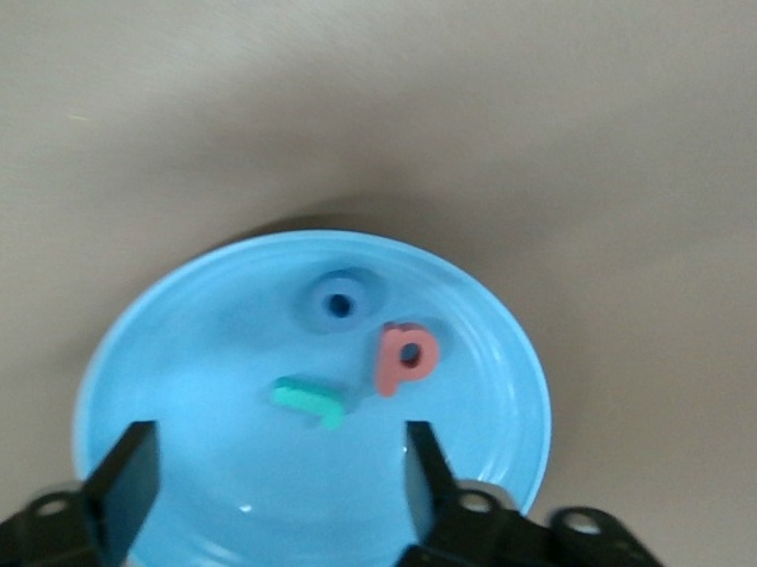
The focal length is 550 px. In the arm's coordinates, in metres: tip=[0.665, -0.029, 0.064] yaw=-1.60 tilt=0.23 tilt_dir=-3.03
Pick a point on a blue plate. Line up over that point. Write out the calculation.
Blue plate: at (272, 486)
Going straight down, the gripper lands at: (285, 335)
Offset right in the image ≈ -0.009 m
Offset up in the image ≈ -0.074 m
Image right, in the arm's axes = (cos(yaw), sin(yaw)) = (cos(-1.60), sin(-1.60)) = (-0.029, -1.000)
Image up, in the arm's axes = (-sin(yaw), cos(yaw)) = (1.000, -0.029)
Move = offset right × image right + offset up × image up = -0.009 × (-0.029, -1.000) + (-0.074) × (1.000, -0.029) = (-0.074, 0.011) m
New position = tip + move = (0.665, -0.029) + (-0.074, 0.011) = (0.591, -0.018) m
Length of the move = √((-0.074)² + 0.011²) = 0.075 m
Lined up before the move (within 0.02 m)? 0.075 ≥ 0.02, so no
